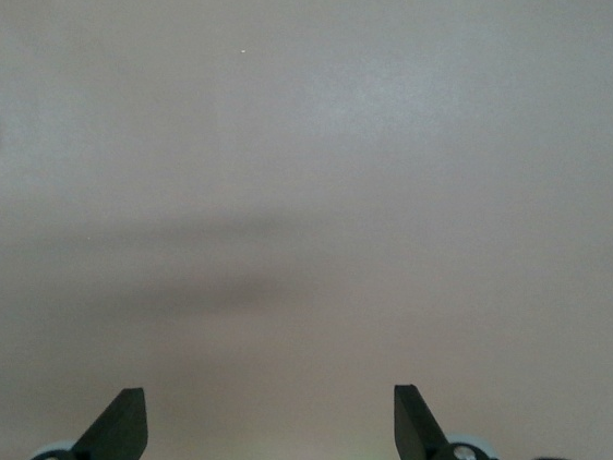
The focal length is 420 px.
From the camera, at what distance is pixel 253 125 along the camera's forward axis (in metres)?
0.585

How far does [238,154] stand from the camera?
59.2 cm

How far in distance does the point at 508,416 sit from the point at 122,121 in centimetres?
73.3

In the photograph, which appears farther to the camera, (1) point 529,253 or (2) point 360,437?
(2) point 360,437

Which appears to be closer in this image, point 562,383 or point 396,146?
point 396,146

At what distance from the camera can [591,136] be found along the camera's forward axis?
577 mm

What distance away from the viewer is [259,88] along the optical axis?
0.576 m

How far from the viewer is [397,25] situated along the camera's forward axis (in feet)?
1.828

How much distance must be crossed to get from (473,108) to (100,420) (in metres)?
0.579

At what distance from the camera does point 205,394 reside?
26.12 inches

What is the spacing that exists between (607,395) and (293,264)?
524 mm

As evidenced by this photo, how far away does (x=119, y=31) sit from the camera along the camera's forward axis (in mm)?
566

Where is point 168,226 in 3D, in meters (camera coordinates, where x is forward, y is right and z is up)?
(0.615, -0.202, 0.005)

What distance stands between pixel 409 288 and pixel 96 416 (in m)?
0.547

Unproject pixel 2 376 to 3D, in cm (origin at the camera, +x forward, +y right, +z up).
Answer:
(66.5, -49.4, -23.9)

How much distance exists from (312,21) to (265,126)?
0.491 ft

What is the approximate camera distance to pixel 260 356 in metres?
0.650

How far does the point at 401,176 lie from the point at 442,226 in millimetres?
93

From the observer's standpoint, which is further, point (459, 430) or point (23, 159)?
point (459, 430)

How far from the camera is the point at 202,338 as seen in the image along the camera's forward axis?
2.120 ft

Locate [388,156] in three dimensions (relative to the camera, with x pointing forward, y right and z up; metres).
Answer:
(0.589, 0.114, 0.102)
